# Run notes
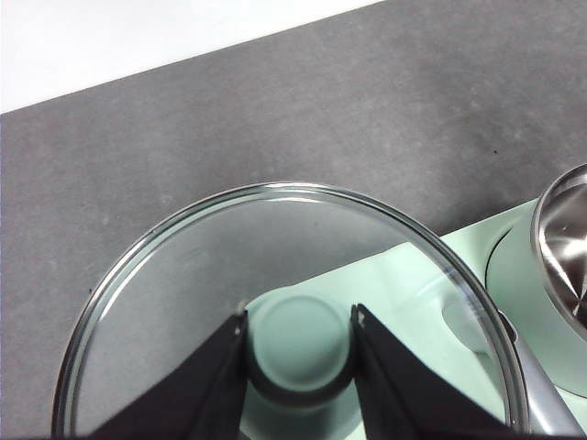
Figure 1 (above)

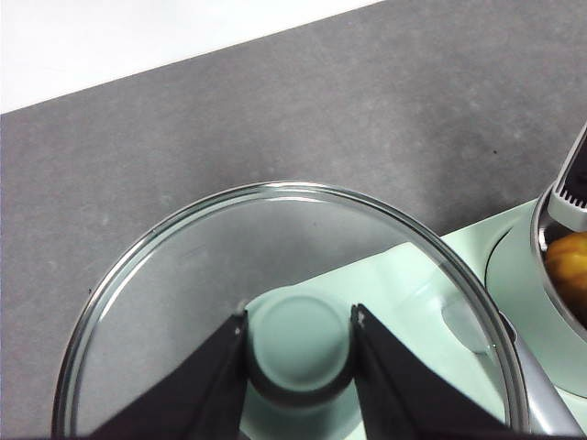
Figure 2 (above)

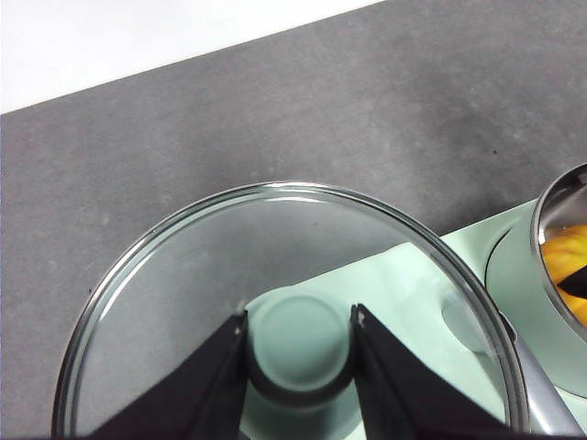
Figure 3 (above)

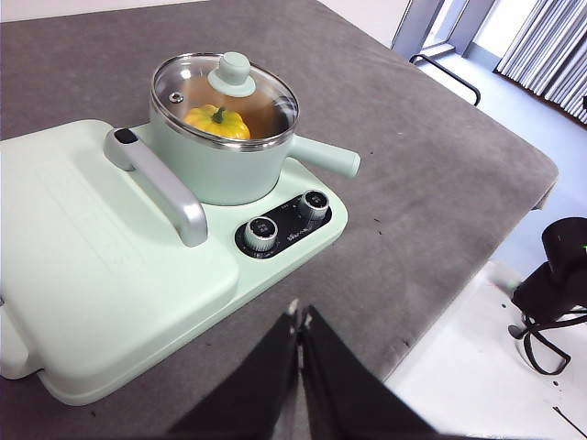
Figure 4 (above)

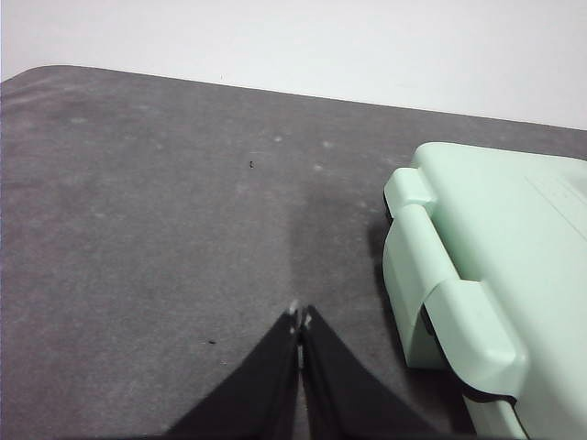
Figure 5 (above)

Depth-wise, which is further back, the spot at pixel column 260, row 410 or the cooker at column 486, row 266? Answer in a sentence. The cooker at column 486, row 266 is farther.
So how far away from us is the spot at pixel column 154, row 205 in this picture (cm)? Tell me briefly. Somewhere near 36.0 centimeters.
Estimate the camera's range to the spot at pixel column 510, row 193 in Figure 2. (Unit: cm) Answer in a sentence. I'd estimate 45.3 centimeters.
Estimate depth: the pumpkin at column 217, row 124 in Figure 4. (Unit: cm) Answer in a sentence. I'd say 43.0 centimeters.
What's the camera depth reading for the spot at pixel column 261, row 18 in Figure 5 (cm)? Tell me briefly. Roughly 61.6 centimeters.
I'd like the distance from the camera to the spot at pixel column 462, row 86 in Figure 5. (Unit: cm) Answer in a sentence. I'd say 68.5 centimeters.
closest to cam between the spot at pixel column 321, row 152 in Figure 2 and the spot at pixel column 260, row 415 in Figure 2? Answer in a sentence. It looks like the spot at pixel column 260, row 415 in Figure 2 is nearer.
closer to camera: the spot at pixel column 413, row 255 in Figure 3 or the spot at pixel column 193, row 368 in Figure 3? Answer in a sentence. The spot at pixel column 193, row 368 in Figure 3 is closest.
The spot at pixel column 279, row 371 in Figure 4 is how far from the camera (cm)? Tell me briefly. Somewhere near 8.6 centimeters.
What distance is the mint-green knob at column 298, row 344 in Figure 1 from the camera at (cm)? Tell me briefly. Estimated at 10.1 centimeters.
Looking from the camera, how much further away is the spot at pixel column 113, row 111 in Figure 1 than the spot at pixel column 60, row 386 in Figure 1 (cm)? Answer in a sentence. The spot at pixel column 113, row 111 in Figure 1 is 37.5 centimeters farther back.
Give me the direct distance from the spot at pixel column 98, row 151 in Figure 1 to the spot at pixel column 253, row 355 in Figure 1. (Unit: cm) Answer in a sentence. It comes to 45.5 centimeters.
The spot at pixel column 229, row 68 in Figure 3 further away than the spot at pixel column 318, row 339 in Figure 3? Yes
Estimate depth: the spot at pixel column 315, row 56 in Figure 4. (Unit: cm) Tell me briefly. Somewhere near 88.2 centimeters.
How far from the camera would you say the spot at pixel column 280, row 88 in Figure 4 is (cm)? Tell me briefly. Roughly 47.3 centimeters from the viewpoint.
